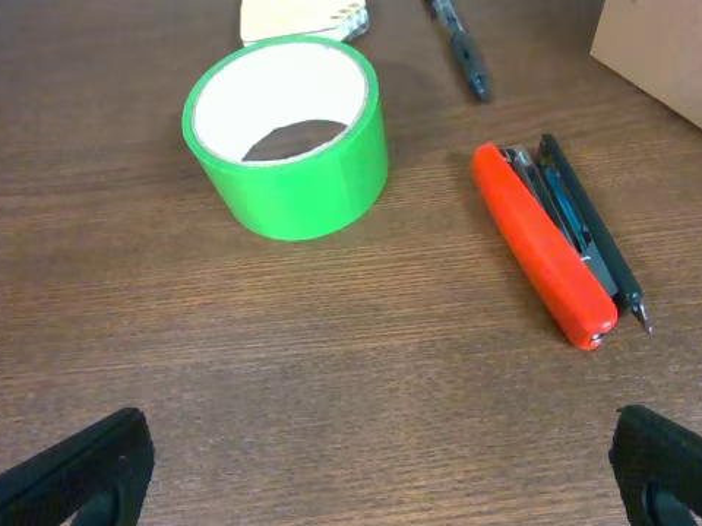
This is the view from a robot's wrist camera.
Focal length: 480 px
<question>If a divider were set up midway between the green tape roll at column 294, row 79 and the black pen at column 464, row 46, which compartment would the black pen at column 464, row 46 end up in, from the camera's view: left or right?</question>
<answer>right</answer>
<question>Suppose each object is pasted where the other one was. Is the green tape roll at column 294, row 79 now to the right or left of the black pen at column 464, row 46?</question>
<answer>right</answer>
